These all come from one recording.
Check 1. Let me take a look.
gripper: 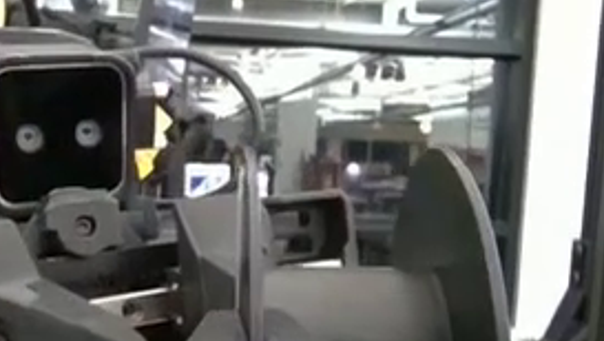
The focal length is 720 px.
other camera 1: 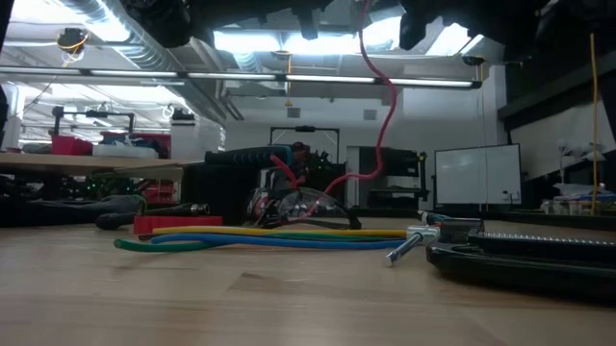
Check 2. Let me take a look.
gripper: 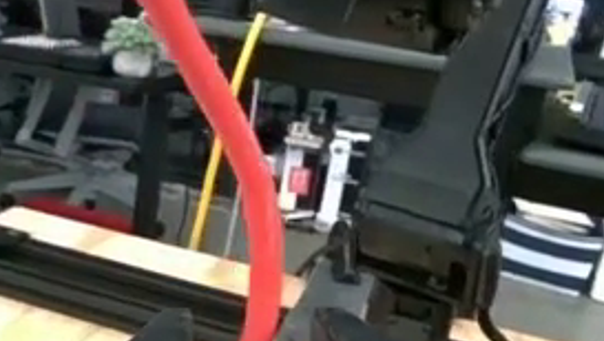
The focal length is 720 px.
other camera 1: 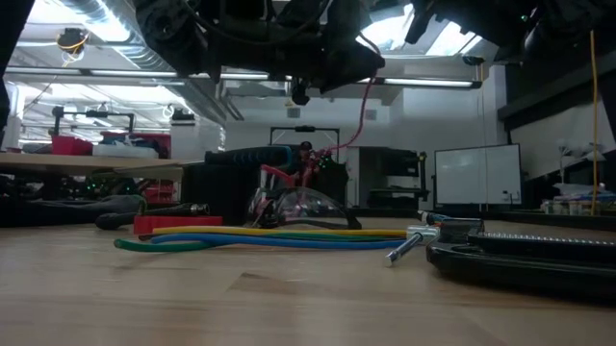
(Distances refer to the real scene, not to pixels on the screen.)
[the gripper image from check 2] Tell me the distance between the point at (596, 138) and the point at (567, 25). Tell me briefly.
Around 2.6 meters.

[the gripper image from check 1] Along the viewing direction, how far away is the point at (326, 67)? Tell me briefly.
Maybe 3.9 meters.

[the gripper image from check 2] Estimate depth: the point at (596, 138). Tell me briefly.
0.9 meters from the camera.

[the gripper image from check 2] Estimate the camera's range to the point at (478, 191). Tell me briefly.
The depth is 0.5 meters.

